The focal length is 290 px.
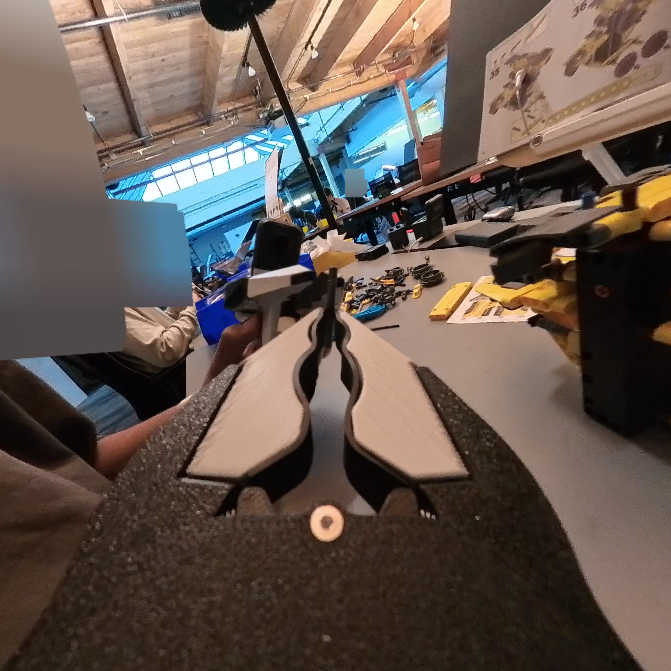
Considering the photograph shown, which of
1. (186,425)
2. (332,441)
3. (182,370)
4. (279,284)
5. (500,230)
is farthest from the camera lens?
(182,370)

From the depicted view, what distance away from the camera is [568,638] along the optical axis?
0.040 m

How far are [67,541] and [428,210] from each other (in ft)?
2.564

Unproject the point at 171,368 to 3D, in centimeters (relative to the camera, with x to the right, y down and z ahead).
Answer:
(-58.4, 11.9, 102.9)

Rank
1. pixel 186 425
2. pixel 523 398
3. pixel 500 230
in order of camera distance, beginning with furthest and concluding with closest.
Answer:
pixel 500 230 > pixel 523 398 > pixel 186 425

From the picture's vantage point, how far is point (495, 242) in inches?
19.58

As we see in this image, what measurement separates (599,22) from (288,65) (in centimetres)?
642.5

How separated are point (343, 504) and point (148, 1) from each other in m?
4.875

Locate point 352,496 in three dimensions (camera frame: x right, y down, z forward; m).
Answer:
(0.011, 0.109, 0.195)

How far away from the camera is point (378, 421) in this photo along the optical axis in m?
0.076

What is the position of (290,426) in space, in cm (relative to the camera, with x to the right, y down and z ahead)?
(-1.2, 2.3, 7.5)

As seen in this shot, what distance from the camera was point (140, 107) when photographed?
4.572 meters

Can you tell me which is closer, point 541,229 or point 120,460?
point 541,229

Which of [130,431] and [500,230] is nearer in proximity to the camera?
[130,431]

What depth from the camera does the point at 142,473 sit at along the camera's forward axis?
0.063 meters

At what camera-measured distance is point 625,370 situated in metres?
0.141

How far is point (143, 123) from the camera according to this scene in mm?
4579

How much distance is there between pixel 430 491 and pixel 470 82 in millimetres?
542

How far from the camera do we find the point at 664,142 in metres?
2.432

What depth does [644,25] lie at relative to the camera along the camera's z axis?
9.68 inches

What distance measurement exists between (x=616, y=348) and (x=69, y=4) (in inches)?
186.53

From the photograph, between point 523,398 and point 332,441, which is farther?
point 332,441
